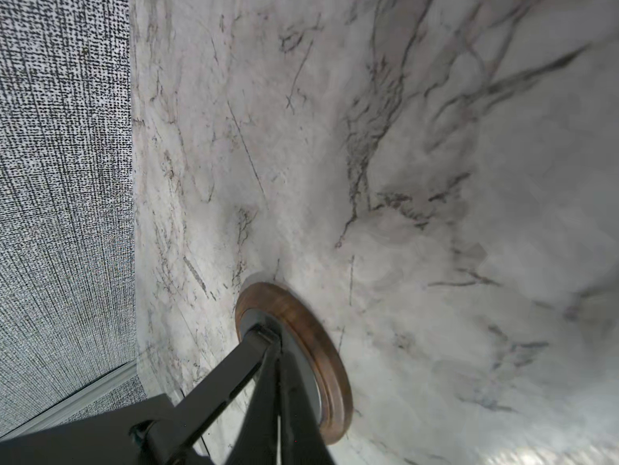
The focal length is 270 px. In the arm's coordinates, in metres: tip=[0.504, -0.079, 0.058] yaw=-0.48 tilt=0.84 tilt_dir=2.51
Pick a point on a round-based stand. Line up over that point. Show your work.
Round-based stand: at (268, 306)
Spot straight below the gripper: (343, 311)
Gap right in the image ≈ -0.042 m
Gap up in the image ≈ -0.016 m
Image right, in the arm's axes = (cos(yaw), sin(yaw)) = (cos(-0.48), sin(-0.48)) = (0.887, -0.462)
Image up, in the arm's axes = (-sin(yaw), cos(yaw)) = (0.462, 0.887)
Move = gap right × image right + gap up × image up = -0.042 × (0.887, -0.462) + (-0.016) × (0.462, 0.887) = (-0.045, 0.005) m
New position = tip + move = (0.504, -0.079) + (-0.045, 0.005) = (0.459, -0.074) m
Distance to move = √((-0.045)² + 0.005²) = 0.045 m
Lined up already (within 0.02 m)? 0.045 ≥ 0.02, so no
